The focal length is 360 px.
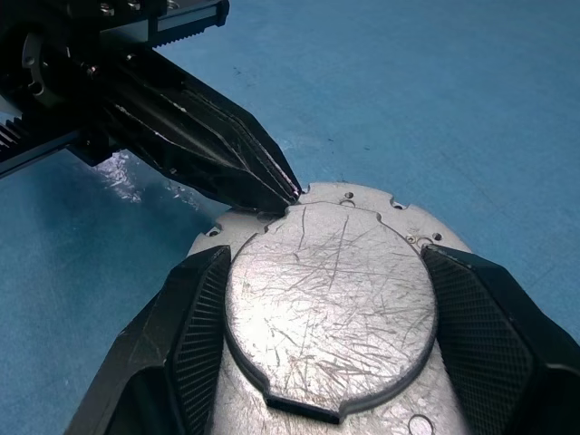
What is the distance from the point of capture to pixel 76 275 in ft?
0.455

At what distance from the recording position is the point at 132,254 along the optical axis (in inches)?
5.72

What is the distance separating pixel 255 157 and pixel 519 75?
0.216 metres

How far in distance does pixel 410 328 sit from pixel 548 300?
0.273ft

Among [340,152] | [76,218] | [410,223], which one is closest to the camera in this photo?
[410,223]

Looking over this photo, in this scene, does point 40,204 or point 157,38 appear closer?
point 157,38

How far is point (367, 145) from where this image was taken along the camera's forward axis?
19.3 centimetres

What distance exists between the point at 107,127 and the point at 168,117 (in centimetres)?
2.2

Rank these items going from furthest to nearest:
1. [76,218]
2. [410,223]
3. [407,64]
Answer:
[407,64] → [76,218] → [410,223]

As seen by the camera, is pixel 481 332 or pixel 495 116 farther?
pixel 495 116

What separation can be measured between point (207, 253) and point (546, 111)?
8.64 inches

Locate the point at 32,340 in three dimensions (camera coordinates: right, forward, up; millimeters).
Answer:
(-86, 122, -42)

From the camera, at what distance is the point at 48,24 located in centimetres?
9.7

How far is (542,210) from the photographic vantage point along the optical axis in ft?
0.530

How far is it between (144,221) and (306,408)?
11.1 cm

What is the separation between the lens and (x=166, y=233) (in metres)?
0.152

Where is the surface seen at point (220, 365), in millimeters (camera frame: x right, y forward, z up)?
(-15, 85, -35)

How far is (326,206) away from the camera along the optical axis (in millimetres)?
112

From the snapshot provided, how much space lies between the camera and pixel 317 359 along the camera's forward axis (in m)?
0.081

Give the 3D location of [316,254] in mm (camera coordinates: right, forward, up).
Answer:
(9, 100, -10)

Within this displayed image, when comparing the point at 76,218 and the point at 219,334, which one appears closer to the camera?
the point at 219,334

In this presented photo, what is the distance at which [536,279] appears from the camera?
13.9 cm

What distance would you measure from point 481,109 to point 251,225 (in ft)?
0.573
